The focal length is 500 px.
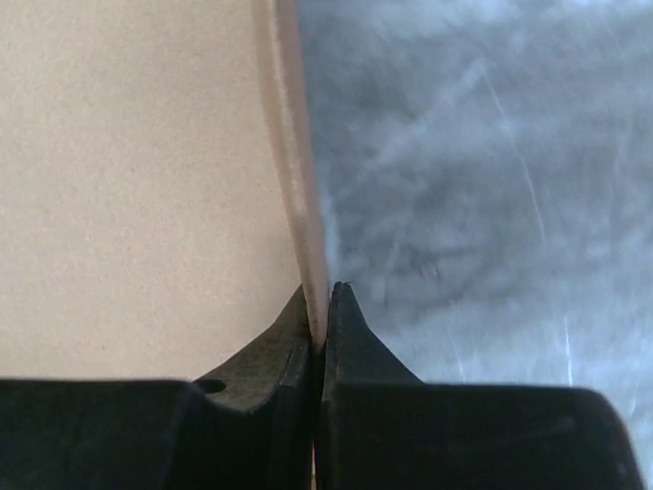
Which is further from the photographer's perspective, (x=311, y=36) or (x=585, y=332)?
(x=585, y=332)

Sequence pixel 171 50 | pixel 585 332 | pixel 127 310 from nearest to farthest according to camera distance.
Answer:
1. pixel 171 50
2. pixel 127 310
3. pixel 585 332

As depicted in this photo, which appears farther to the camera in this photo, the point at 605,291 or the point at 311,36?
the point at 605,291

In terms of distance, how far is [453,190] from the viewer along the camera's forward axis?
0.551ft

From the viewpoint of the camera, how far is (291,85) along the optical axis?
5.91 inches

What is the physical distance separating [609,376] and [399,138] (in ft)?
0.428

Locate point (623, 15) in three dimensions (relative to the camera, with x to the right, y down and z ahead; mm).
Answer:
(95, -74, 153)

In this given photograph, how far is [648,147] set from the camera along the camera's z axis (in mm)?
168

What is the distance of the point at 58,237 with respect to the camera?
0.522 feet

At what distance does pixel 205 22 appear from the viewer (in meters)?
0.141

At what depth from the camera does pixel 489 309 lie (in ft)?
0.601

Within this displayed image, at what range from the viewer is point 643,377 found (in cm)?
19.7

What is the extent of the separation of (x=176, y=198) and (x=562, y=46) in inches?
5.20

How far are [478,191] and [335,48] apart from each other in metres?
0.067

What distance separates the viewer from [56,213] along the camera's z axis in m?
0.156

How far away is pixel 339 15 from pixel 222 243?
0.261 ft

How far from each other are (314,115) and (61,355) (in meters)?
0.119

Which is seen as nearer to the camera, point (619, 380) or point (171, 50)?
point (171, 50)

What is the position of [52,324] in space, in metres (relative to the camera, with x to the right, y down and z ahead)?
(-0.092, 0.027, 0.170)

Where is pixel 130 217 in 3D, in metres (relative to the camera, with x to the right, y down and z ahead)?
(-0.061, -0.009, 0.157)

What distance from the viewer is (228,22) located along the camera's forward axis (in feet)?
0.466

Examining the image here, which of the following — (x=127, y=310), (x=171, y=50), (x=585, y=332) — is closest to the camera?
(x=171, y=50)

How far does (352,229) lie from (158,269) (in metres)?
0.065
